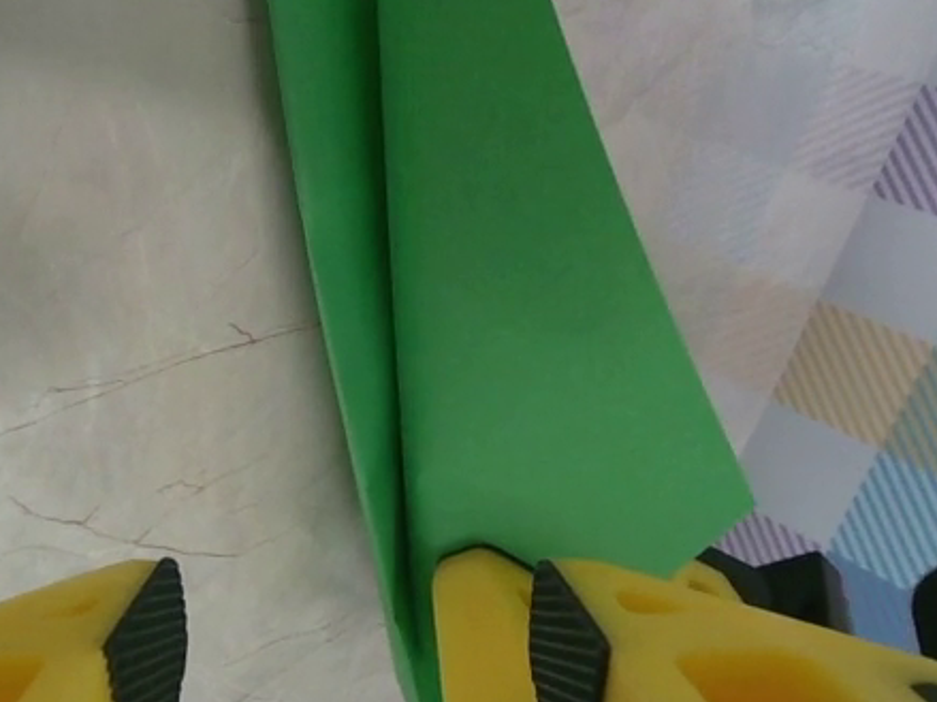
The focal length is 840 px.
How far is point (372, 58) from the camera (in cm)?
13.2
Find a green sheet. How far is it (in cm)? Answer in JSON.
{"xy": [528, 417], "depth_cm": 14.4}
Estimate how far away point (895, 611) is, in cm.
60.7
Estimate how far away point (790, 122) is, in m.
0.349
